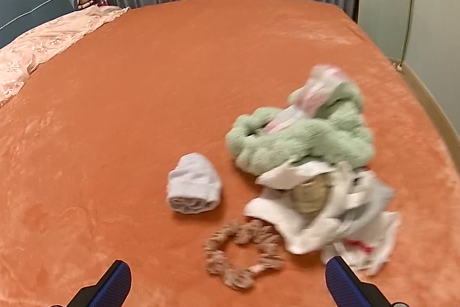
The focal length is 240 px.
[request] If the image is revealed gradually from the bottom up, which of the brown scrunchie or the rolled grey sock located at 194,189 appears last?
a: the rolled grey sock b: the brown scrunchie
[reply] a: the rolled grey sock
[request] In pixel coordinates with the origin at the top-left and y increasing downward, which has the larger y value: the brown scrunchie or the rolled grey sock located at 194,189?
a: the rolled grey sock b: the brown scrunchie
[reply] b: the brown scrunchie
